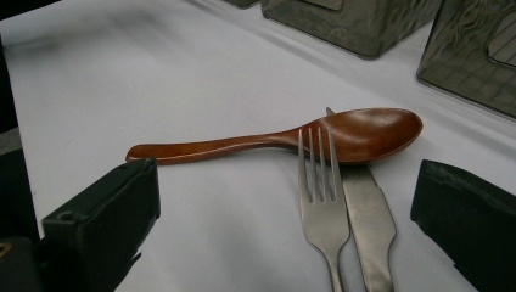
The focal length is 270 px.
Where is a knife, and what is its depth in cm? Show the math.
Pixel: (371, 222)
Edges: (352, 232), (393, 222)
Span in the image = √((393 - 352)² + (232 - 222)²) = 42 px
Actual span ≈ 2.1 cm
Depth = focal length × actual span / span in the image = 270 × 2.1 / 42 = 13.5 cm
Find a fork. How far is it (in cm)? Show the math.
Pixel: (323, 206)
Edges: (302, 213), (345, 207)
Span in the image = √((345 - 302)² + (213 - 207)²) = 43 px
Actual span ≈ 2.3 cm
Depth = focal length × actual span / span in the image = 270 × 2.3 / 43 = 14.4 cm
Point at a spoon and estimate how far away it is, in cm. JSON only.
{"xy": [373, 132], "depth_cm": 14.6}
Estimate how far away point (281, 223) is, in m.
0.140
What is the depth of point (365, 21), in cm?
20.0
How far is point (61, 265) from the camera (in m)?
0.056
